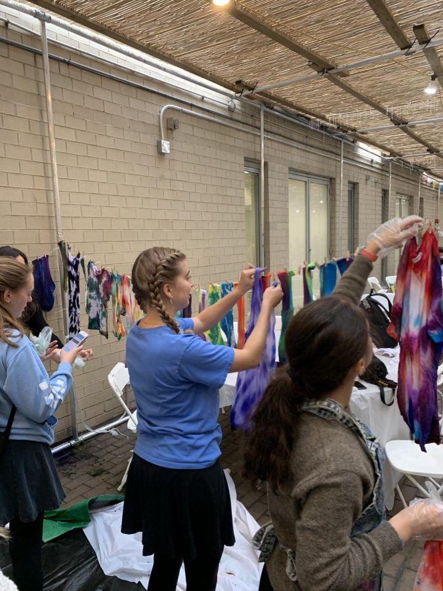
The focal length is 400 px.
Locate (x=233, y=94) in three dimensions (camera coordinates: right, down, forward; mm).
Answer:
(169, -2719, 5363)

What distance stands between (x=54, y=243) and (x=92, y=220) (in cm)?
47

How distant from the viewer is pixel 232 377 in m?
3.18

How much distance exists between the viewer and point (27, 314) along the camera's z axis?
9.69ft

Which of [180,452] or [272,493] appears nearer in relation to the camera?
[272,493]

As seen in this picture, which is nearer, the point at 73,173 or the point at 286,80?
the point at 73,173

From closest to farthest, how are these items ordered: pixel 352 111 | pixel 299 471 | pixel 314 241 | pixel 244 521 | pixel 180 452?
pixel 299 471, pixel 180 452, pixel 244 521, pixel 352 111, pixel 314 241

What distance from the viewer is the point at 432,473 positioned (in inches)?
91.7

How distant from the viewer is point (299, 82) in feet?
15.2

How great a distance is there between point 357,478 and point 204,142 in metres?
4.92

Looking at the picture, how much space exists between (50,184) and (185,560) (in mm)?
3219

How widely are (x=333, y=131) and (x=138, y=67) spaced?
4.46 m

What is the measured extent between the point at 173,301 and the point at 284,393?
2.24 feet

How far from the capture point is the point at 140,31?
11.1 feet

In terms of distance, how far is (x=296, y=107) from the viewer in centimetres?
565

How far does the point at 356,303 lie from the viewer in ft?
4.74

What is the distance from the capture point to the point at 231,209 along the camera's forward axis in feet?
18.6

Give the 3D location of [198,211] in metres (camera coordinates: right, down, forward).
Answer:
(-0.30, -1.08, 5.14)

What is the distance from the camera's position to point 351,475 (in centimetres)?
87

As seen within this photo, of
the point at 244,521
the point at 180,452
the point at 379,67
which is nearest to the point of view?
the point at 180,452

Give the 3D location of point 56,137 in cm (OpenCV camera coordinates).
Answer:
(-151, -144, 362)

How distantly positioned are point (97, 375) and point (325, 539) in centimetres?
372

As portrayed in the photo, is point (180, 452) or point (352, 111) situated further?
point (352, 111)
